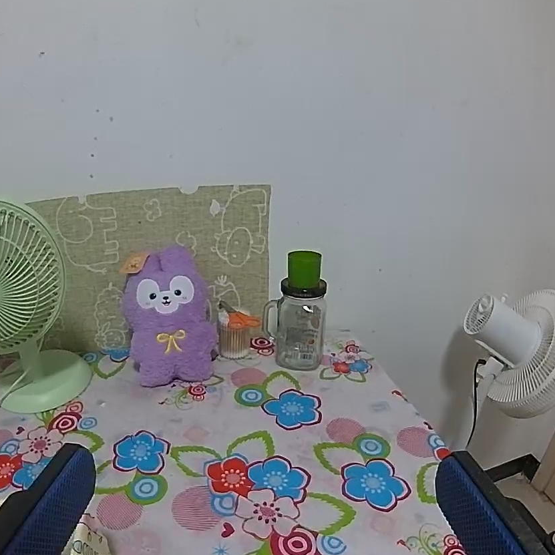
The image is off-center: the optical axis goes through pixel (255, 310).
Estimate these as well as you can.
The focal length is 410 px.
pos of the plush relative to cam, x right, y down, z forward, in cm (-14.1, -0.7, 61.6)
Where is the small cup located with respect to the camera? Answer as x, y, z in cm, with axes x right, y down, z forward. (-4.5, 0.9, 68.9)
